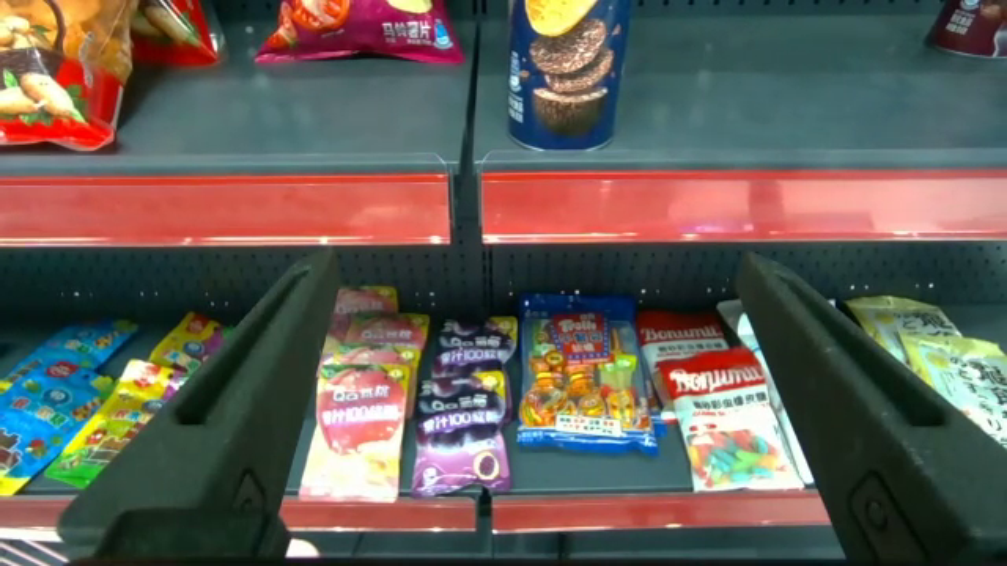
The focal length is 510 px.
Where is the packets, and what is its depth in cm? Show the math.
Pixel: (584, 384)
Endpoints: (523, 372), (642, 375)
Size in the image = √((642 - 523)² + (375 - 372)²) = 119 px
Real size ≈ 15.1 cm
Distance from the camera = focal length · real size / size in the image = 510 · 15.1 / 119 = 64.7 cm
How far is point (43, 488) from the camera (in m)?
0.613
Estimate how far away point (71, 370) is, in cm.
69.8
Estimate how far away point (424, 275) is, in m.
0.721
